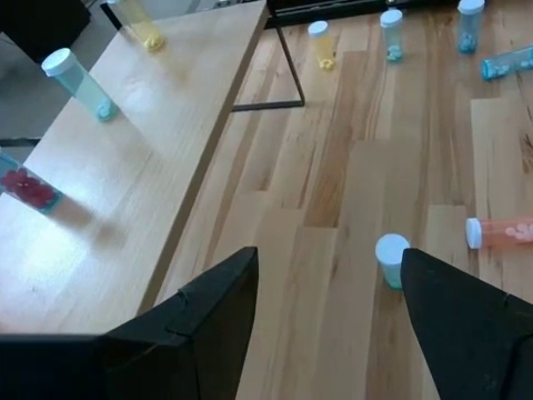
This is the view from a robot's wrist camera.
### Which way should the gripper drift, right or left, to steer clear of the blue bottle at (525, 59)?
Left

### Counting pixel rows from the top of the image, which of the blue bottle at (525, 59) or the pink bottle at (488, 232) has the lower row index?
The blue bottle

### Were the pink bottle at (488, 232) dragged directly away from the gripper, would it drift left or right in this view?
Right

